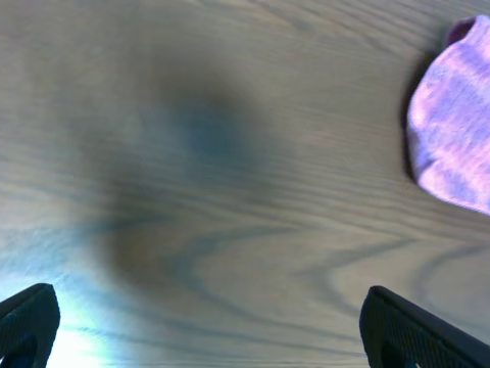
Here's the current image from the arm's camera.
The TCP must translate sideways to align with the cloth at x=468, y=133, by 23.8 centimeters right.
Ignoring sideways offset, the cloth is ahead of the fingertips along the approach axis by 21.9 centimeters.
